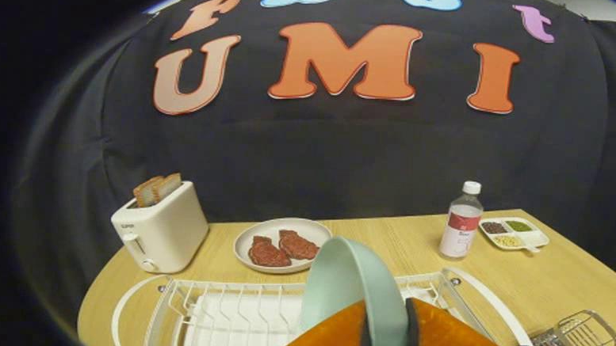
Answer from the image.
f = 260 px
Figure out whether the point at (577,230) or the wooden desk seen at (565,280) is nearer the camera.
the wooden desk seen at (565,280)
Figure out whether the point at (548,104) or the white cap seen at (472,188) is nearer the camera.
the white cap seen at (472,188)
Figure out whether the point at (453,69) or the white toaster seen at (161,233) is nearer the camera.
the white toaster seen at (161,233)
